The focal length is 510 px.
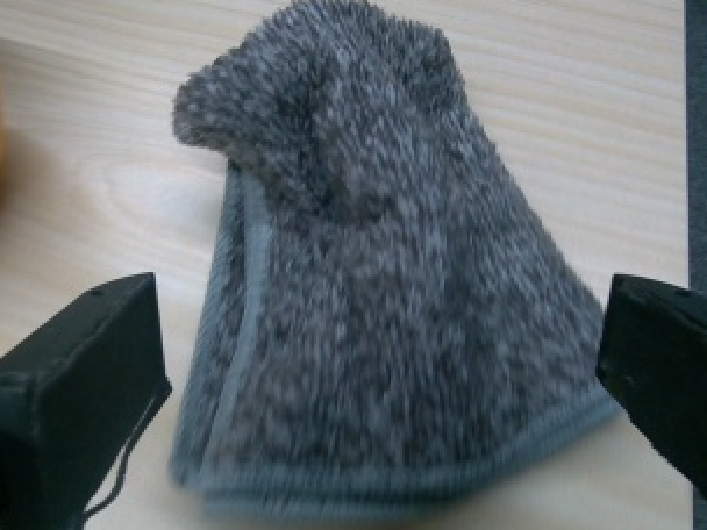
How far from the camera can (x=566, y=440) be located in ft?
0.505

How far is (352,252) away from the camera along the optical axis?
13.9 centimetres

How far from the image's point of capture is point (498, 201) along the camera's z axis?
0.169 m

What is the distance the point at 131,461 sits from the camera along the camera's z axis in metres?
0.144

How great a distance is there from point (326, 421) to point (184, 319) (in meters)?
0.067

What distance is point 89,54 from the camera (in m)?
0.219

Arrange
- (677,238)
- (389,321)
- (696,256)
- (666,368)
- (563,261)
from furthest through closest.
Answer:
(696,256)
(677,238)
(563,261)
(389,321)
(666,368)

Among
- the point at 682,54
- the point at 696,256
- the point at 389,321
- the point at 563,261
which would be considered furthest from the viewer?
the point at 696,256

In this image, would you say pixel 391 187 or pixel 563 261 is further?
pixel 563 261

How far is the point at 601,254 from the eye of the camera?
18.4 cm

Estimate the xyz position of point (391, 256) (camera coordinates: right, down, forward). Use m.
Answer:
(0.010, -0.002, 0.133)

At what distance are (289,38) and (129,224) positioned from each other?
87mm

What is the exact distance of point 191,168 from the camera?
193 mm

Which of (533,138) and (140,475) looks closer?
(140,475)

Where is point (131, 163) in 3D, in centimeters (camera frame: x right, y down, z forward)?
(-8.7, -4.0, 19.3)

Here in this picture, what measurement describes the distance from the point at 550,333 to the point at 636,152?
0.338 ft

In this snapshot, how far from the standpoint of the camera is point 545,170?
0.200m

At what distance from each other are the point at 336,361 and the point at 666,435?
0.076 m

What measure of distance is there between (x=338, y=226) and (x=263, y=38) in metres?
0.066

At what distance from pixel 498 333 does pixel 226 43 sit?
174 millimetres

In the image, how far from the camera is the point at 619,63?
230 mm

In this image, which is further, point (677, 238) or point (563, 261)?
point (677, 238)

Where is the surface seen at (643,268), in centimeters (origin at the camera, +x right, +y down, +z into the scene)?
(10.3, 0.1, 18.2)
